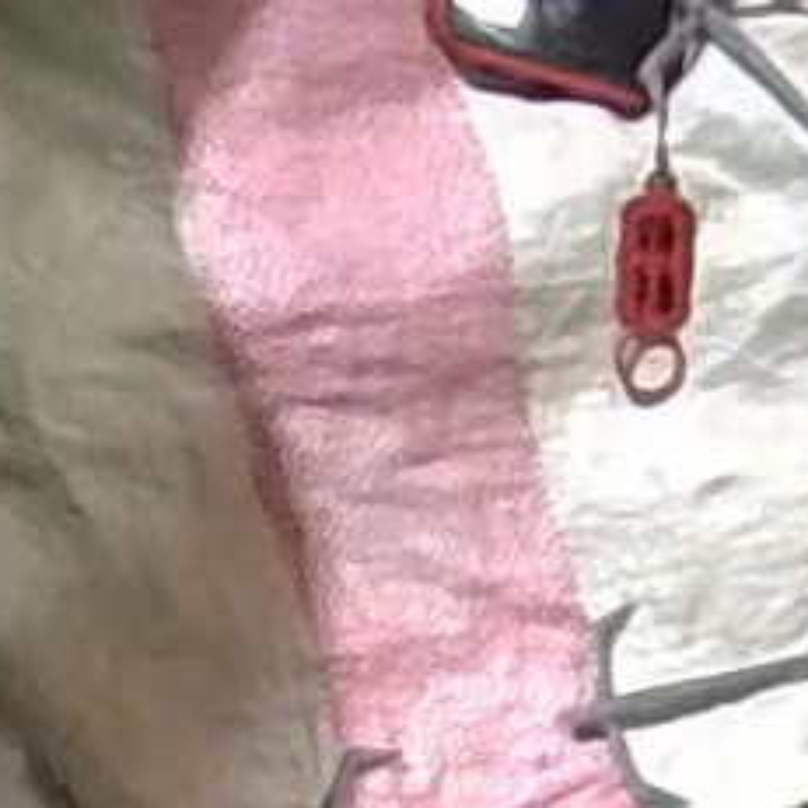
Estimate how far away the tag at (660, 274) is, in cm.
61.0
